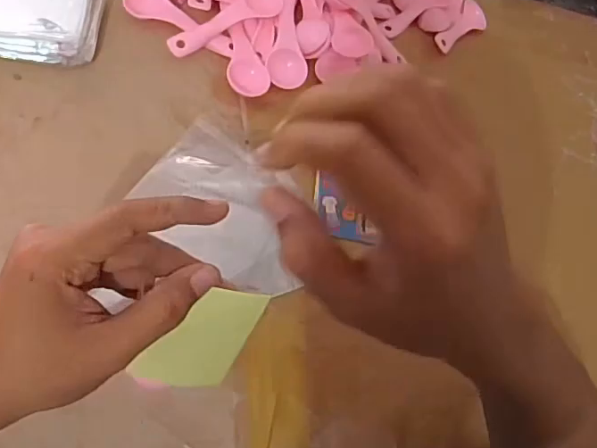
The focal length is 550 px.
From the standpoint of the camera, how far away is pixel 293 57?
0.447m

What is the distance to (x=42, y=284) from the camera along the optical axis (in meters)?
0.214

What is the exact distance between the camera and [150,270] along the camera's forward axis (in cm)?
25.6

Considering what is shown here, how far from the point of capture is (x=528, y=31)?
599 mm

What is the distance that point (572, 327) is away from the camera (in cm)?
50.0

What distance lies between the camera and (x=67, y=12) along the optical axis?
37.7 cm

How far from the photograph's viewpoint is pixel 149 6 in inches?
16.89

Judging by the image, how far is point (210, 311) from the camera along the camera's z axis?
28.2 cm

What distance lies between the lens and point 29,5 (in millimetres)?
368
